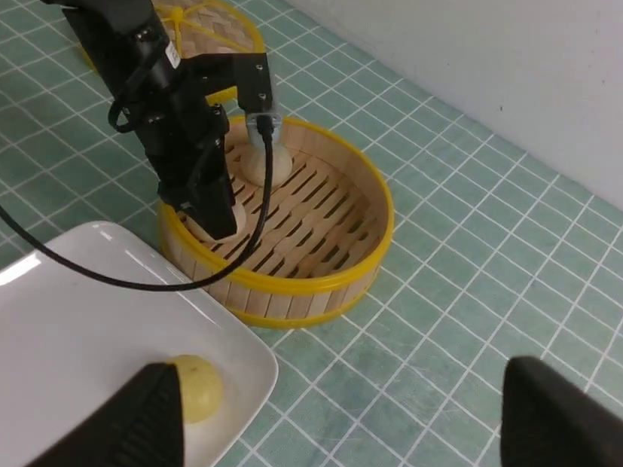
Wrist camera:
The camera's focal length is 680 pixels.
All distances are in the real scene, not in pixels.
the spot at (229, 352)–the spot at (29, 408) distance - 160 mm
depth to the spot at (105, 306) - 597 mm
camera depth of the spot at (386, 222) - 660 mm
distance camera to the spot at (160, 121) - 499 mm
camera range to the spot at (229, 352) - 586 mm
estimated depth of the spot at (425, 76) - 937 mm
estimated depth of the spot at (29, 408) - 523 mm
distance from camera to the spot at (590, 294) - 741 mm
